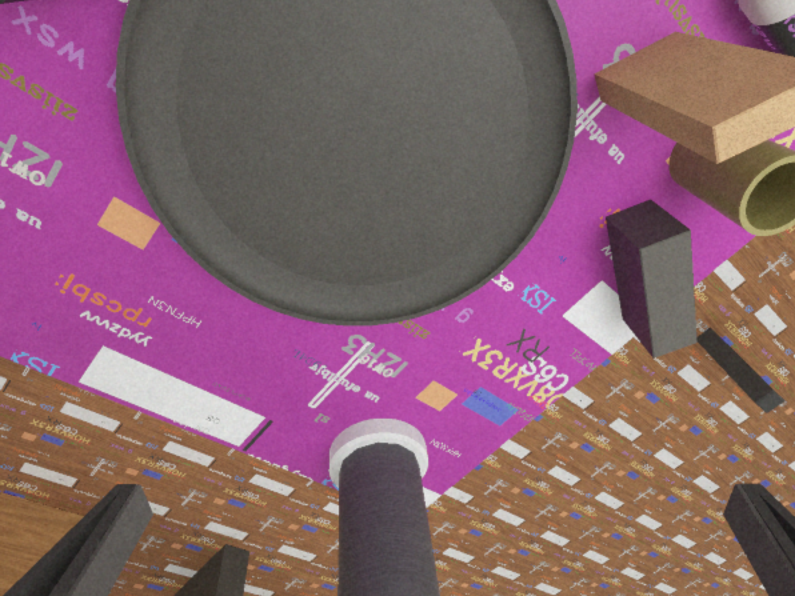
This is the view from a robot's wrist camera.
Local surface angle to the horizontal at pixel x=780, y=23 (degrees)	58°
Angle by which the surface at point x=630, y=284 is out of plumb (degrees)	0°
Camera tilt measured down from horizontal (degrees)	57°
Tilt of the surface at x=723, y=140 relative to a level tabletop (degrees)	2°
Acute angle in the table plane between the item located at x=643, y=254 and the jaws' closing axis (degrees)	71°
